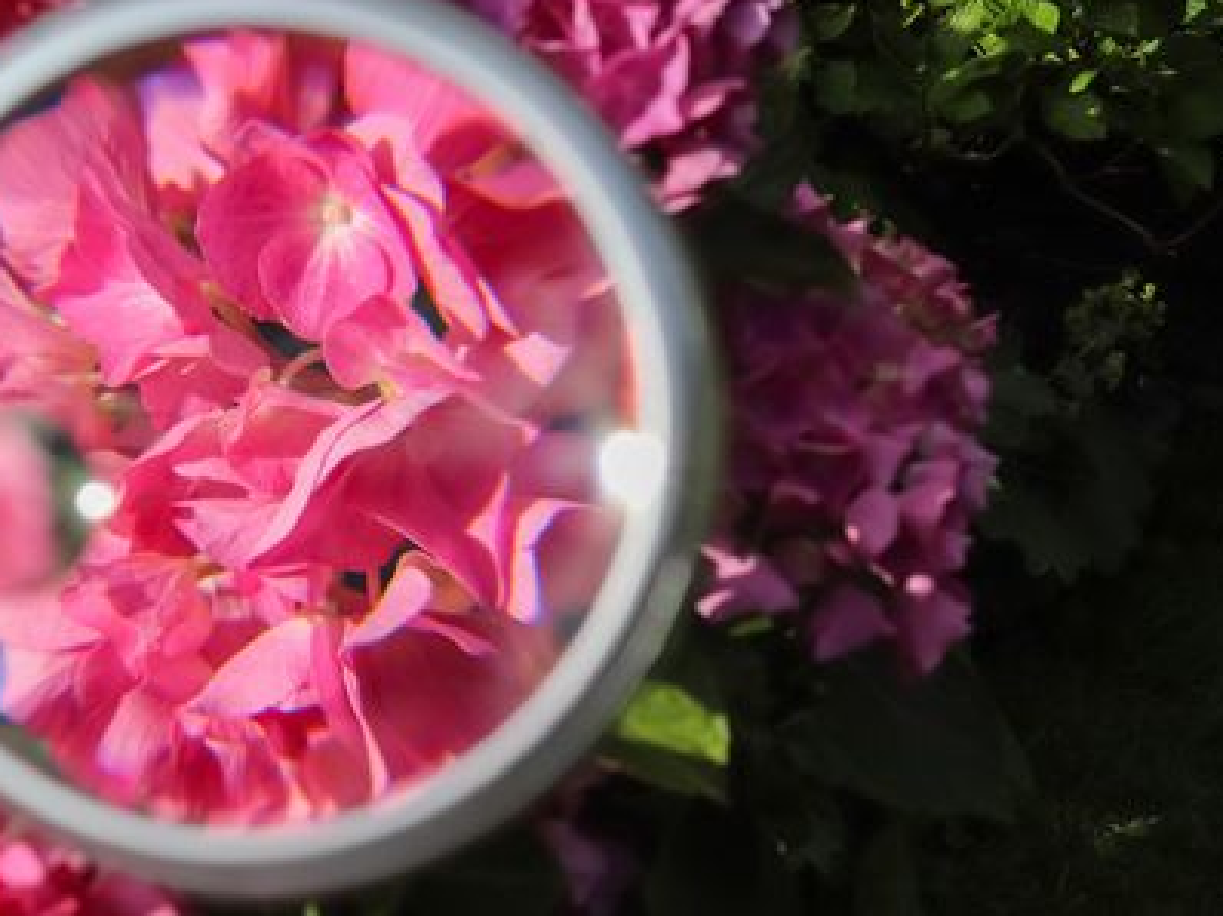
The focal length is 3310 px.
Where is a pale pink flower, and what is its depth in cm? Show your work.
Location: (858, 453)
Edge pixels: (834, 656), (877, 238)
Size in the image = √((877 − 834)² + (656 − 238)²) = 420 px
True size ≈ 13.0 cm
Depth = focal length × true size ÷ size in the image = 3310 × 13.0 ÷ 420 = 102.5 cm
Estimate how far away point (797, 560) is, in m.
1.020
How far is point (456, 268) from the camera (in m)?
1.028
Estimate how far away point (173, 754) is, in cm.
100.9
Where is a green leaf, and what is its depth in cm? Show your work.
Location: (914, 742)
Edge pixels: (797, 714), (1027, 769)
Size in the image = √((1027 − 797)² + (769 − 714)²) = 236 px
True size ≈ 8.0 cm
Depth = focal length × true size ÷ size in the image = 3310 × 8.0 ÷ 236 = 112.2 cm
